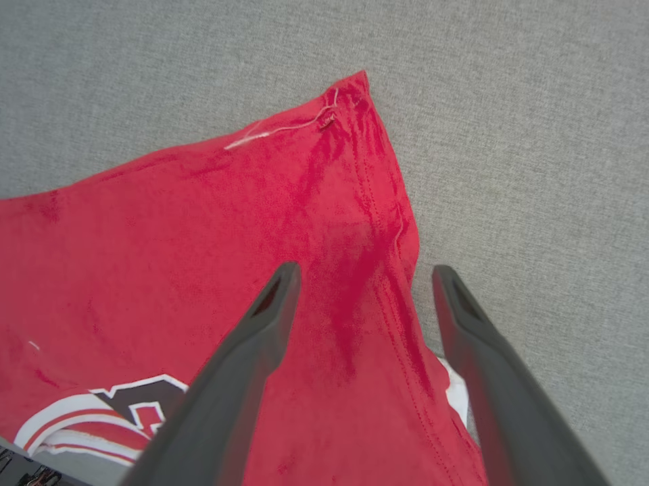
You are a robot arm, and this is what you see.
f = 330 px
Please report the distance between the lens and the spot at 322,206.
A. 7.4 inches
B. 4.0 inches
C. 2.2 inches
A
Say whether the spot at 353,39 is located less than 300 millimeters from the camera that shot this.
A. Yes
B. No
A
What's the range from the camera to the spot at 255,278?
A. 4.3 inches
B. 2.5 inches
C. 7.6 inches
C
